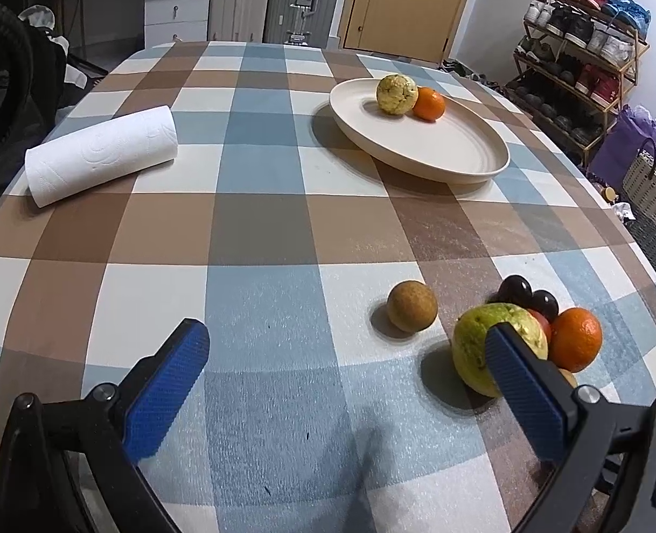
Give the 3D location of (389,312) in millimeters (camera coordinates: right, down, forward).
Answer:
(37, 28, 198)

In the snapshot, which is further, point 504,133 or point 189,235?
point 504,133

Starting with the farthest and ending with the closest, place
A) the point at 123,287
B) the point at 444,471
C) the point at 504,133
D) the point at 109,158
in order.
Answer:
the point at 504,133 → the point at 109,158 → the point at 123,287 → the point at 444,471

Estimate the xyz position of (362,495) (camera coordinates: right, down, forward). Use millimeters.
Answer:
(15, 117, 138)

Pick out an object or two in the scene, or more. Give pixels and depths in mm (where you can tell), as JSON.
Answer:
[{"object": "lone brown fruit", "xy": [412, 305], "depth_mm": 187}, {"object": "paper towel roll", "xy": [102, 160], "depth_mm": 211}, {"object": "guava", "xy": [479, 345]}]

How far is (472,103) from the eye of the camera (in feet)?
1.685

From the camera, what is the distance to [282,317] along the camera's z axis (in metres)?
0.197

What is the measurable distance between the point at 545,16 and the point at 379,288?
2.057m

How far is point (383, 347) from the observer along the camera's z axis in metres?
0.195

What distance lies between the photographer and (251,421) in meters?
0.155

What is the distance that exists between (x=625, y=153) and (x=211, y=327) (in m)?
1.734

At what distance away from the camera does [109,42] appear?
5.278ft

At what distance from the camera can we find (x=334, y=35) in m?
2.235

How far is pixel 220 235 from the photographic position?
0.226 metres

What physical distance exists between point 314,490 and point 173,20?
205.7 centimetres

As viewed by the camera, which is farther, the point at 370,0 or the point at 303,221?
the point at 370,0

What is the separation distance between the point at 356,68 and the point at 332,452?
1.855 ft

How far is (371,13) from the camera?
2117 mm
